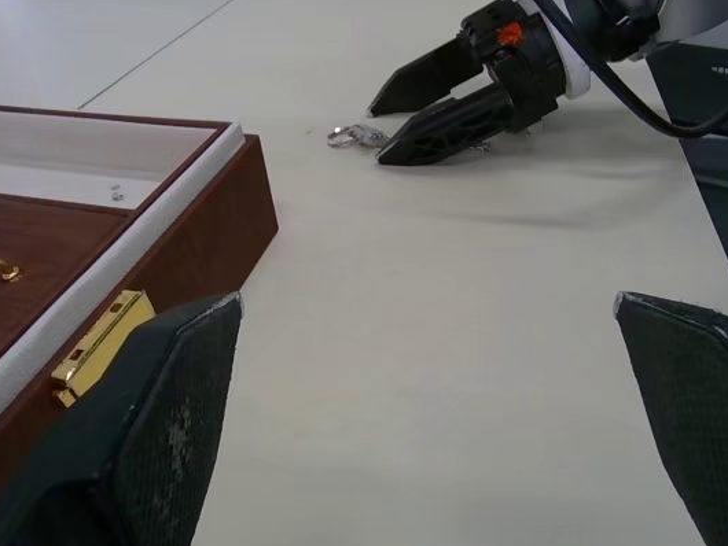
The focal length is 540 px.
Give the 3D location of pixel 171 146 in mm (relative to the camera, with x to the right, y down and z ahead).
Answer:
(-81, -53, 228)

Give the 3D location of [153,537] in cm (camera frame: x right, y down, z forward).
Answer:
(-2.5, 3.1, 6.5)

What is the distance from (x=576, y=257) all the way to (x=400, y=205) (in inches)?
3.33

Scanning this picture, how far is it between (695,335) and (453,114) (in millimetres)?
215

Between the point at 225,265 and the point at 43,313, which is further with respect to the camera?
the point at 225,265

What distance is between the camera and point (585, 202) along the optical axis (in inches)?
9.83

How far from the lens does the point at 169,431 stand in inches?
2.73

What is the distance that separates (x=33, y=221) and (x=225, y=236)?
6.5cm

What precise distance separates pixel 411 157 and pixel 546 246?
3.59 inches

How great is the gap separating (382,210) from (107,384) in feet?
0.662

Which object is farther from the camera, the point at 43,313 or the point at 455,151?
the point at 455,151

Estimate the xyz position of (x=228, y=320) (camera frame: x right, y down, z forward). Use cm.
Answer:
(-2.3, 0.8, 9.4)

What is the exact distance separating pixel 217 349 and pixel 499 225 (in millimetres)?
178

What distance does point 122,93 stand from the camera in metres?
0.395

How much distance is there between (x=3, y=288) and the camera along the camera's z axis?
0.149 m

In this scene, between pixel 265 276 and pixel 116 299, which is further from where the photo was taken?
pixel 265 276

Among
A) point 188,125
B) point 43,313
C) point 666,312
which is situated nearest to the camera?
point 666,312

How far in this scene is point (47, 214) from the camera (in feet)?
0.571

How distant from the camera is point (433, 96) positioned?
0.331 metres

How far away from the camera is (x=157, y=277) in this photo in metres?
0.175

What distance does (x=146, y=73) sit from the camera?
0.424 meters

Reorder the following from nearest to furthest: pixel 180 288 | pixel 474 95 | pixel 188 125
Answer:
pixel 180 288 < pixel 188 125 < pixel 474 95

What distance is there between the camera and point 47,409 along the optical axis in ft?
0.452
